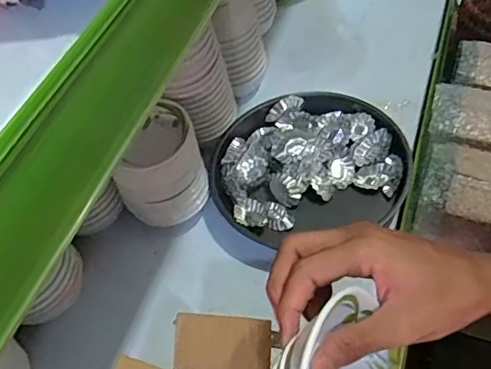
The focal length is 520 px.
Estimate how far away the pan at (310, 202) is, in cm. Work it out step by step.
Edges: (207, 167), (412, 167)
Real span ~ 23.2 cm
Span in the image = 412 - 207 = 205 px
Distance from the camera = focal length * real span / span in the image = 520 * 23.2 / 205 = 58.8 cm
